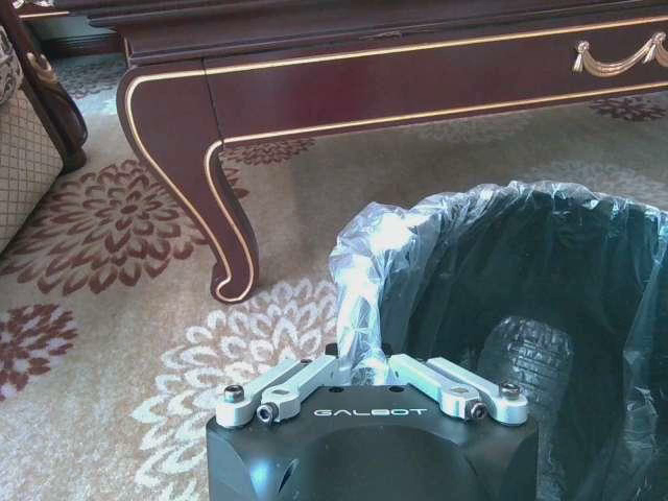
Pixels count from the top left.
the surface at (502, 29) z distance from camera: 53.5 centimetres
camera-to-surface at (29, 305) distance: 80.6 centimetres
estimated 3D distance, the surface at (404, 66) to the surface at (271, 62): 17.4 centimetres
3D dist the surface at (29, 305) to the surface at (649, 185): 139.7 centimetres
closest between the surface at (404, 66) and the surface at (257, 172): the surface at (404, 66)
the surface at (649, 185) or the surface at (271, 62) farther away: the surface at (649, 185)
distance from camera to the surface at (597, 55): 57.8 centimetres
